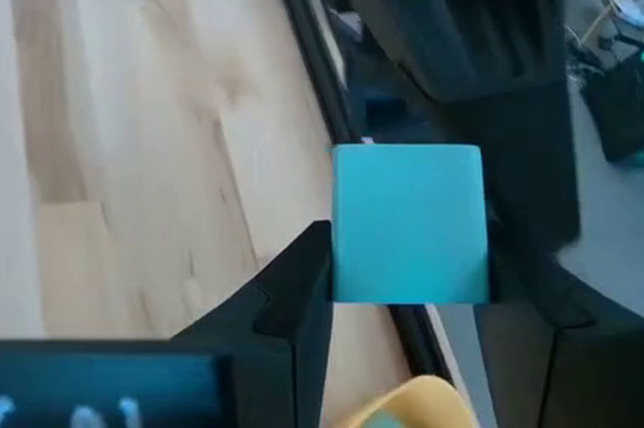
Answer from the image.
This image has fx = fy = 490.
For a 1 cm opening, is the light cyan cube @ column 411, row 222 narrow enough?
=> no
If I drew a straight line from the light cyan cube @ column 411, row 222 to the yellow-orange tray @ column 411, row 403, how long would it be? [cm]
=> The estimated distance from the yellow-orange tray @ column 411, row 403 to the light cyan cube @ column 411, row 222 is 25.0 cm.
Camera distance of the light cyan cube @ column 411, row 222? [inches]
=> The light cyan cube @ column 411, row 222 sits 3.7 in from the camera.
